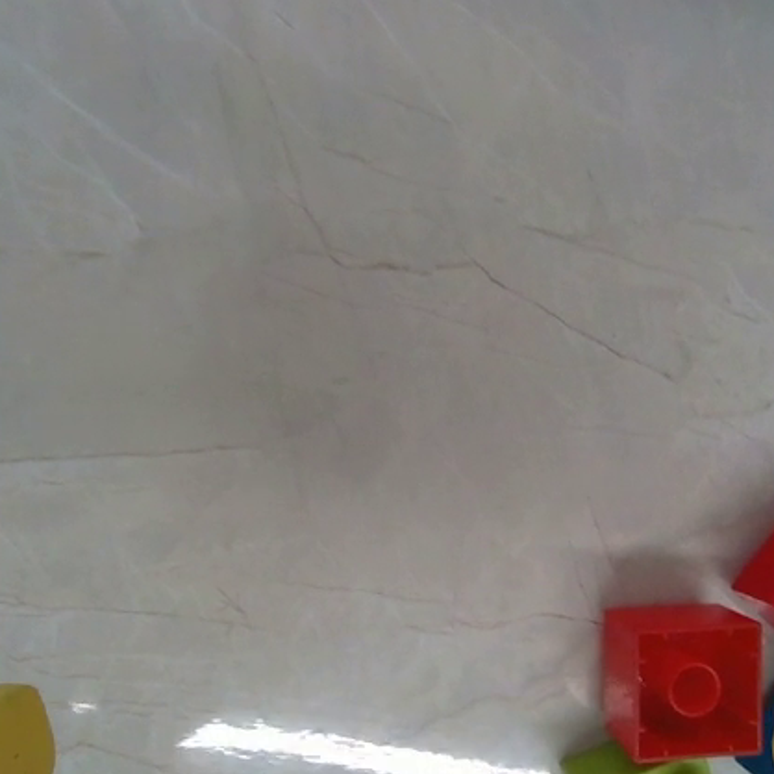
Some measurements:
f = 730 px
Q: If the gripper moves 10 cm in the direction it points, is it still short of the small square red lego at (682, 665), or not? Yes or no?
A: No.
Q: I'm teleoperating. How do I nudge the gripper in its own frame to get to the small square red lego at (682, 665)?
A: Shift 0.064 m to the right, 0.048 m down and 0.061 m forward.
